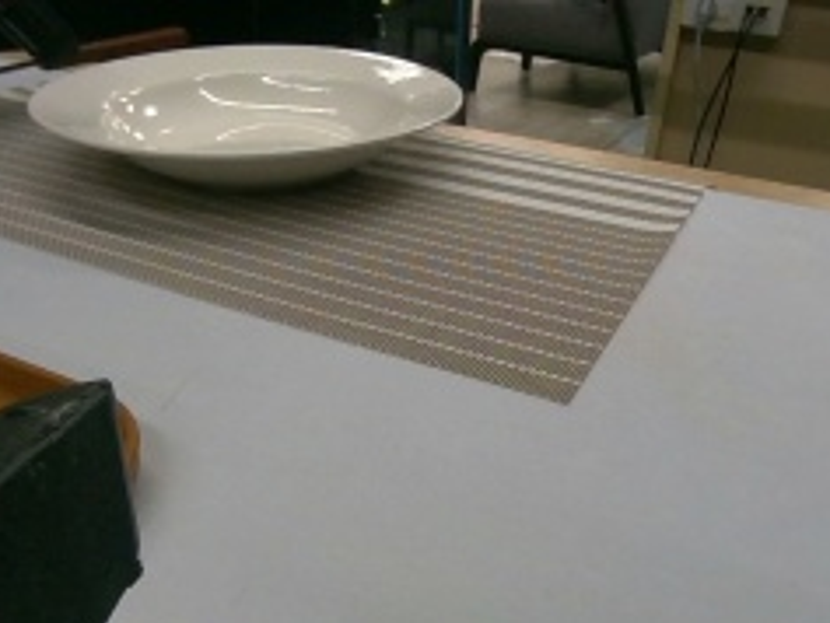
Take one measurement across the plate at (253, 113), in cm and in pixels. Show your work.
Actual size ≈ 18.9 cm
Edges: (33, 117), (450, 117)
Apparent size = 450 − 33 = 417 px
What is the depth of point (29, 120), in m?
0.449
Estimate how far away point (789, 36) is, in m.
1.275
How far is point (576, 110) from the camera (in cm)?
302.1
